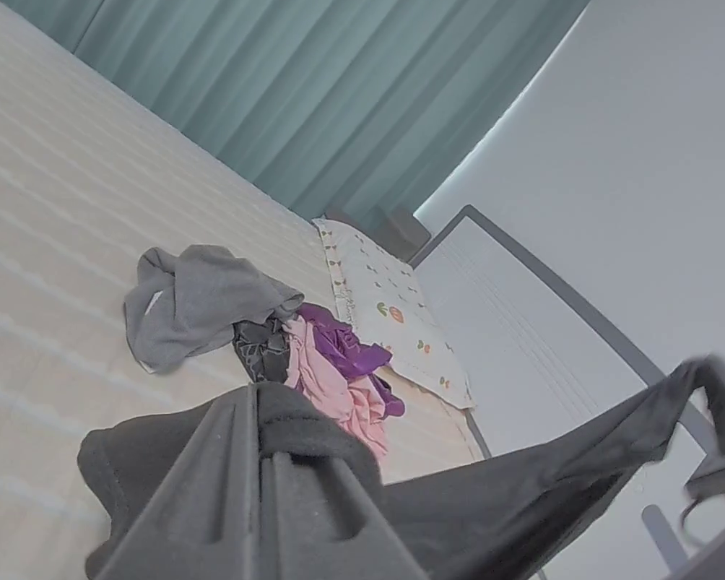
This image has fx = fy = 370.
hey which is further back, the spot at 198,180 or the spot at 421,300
The spot at 421,300 is the farther one.
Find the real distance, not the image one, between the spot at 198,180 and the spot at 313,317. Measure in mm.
551 millimetres or so.
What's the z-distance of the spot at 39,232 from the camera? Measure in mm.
It's about 370 millimetres away.
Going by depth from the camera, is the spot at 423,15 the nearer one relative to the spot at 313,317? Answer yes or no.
No
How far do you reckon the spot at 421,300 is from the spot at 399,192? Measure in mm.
It's about 667 millimetres.
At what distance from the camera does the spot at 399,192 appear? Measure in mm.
Depth: 1771 millimetres.
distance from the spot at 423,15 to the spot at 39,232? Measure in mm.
Around 1604 millimetres, point to point.
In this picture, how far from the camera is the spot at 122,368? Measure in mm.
374 millimetres or so.
